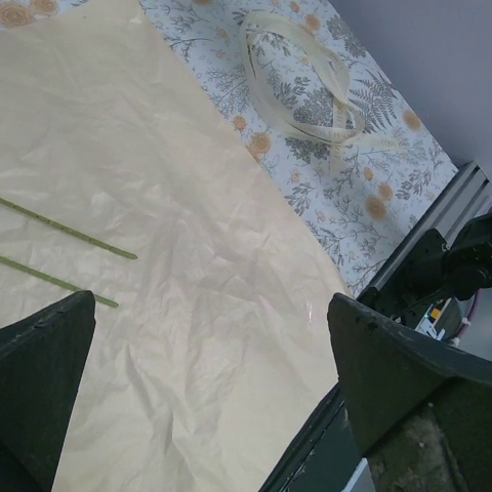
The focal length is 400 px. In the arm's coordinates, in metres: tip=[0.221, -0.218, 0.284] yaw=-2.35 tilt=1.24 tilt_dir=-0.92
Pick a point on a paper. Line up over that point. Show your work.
Paper: at (72, 115)
Spot straight below the gripper: (101, 356)
Gap right in the image: about -0.059 m
Gap up in the image: about 0.254 m
Image right, in the arm's axes = (cos(yaw), sin(yaw)) = (cos(-2.35), sin(-2.35)) = (-0.703, -0.711)
Image up, in the arm's axes = (-sin(yaw), cos(yaw)) = (0.711, -0.703)
Move = gap right * image right + gap up * image up = -0.059 * (-0.703, -0.711) + 0.254 * (0.711, -0.703) = (0.222, -0.137) m
Target = tip + move = (0.221, -0.218) + (0.222, -0.137) = (0.443, -0.355) m
Length of the move = sqrt(0.222^2 + (-0.137)^2) = 0.261 m
Lined up to begin with (within 0.02 m)? 0.261 >= 0.02, so no
